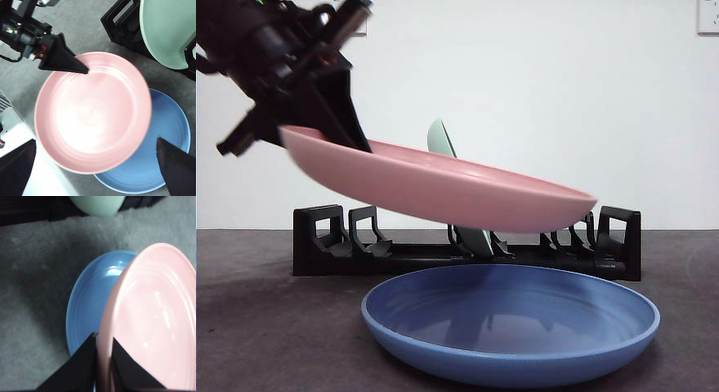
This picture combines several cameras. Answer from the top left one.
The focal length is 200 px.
Q1. How far from the spot at (0, 87) is the green plate located at (176, 27)?
A1. 56.7 cm.

Q2. How far is the spot at (0, 87) beyond the spot at (121, 164) as seen from the camera?
A2. 30.3 cm.

Q3. Tell me the distance from the viewpoint to the green plate located at (176, 27).
A3. 37.6 cm.

Q4. Looking at this photo, what's the depth of the spot at (50, 46)?
A4. 31.0 cm.

